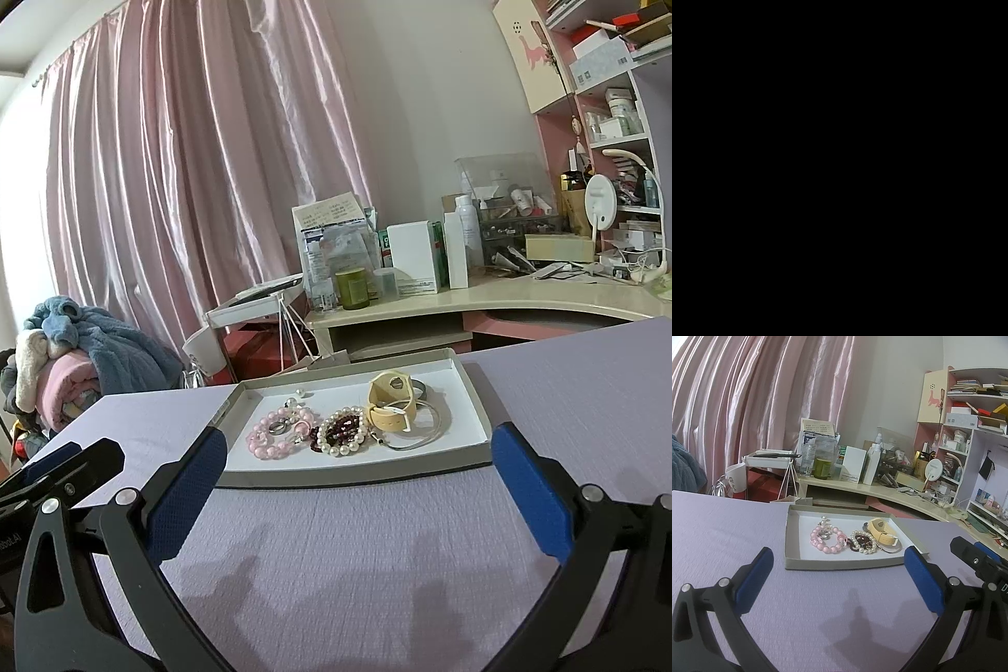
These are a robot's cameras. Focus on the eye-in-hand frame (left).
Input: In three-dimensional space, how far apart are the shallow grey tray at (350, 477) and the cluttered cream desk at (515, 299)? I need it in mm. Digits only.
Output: 570
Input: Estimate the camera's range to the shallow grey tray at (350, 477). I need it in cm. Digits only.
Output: 24.3
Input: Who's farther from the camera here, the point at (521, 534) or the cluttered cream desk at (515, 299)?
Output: cluttered cream desk at (515, 299)
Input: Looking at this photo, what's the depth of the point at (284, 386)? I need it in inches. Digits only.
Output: 17.1
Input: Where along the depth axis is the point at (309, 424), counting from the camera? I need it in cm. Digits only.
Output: 34.0
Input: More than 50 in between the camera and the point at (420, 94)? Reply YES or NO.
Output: NO
